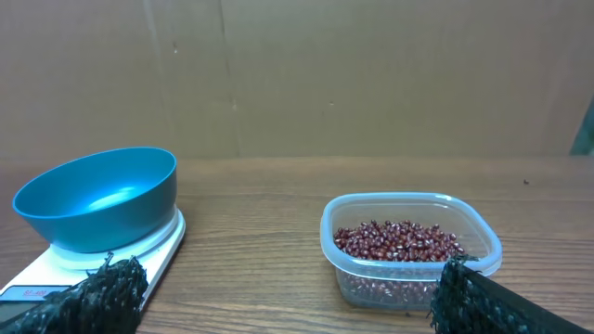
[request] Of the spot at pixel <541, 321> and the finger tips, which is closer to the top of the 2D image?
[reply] The finger tips.
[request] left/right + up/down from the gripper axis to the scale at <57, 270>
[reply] Left 26.1 centimetres / down 16.9 centimetres.
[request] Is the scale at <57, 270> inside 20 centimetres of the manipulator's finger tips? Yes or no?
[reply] No.
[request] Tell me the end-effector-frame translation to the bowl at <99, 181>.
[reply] Left 27.2 centimetres / down 12.1 centimetres / forward 29.4 centimetres.
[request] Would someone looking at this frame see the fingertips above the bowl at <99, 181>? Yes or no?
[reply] No.
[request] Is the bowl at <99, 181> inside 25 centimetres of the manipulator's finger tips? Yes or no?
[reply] No.
